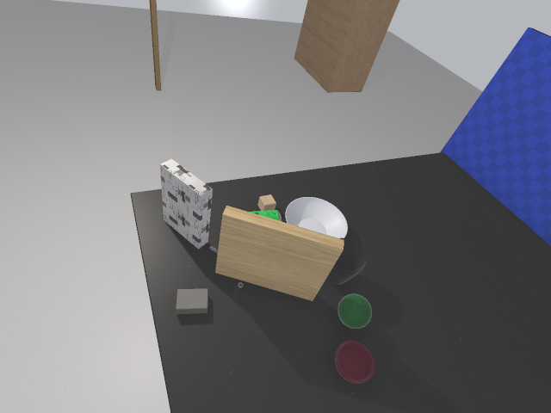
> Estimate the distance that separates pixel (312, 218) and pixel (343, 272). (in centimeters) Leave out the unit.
21.4
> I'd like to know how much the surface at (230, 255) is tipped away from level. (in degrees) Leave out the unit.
90
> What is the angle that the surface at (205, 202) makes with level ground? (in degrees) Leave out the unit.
90
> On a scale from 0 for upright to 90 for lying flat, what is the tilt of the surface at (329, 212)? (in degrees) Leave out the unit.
49
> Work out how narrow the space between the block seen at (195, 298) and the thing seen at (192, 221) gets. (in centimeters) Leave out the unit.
10.8
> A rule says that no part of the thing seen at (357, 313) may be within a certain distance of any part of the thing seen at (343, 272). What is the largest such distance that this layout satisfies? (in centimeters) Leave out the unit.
3.5
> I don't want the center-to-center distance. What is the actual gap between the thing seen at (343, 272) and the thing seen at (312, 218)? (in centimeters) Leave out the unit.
1.4
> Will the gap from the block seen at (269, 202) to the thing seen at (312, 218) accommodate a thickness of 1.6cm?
yep
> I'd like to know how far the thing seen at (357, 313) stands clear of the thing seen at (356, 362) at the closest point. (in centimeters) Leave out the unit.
2.3
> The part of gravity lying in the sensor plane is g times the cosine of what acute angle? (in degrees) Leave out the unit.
45
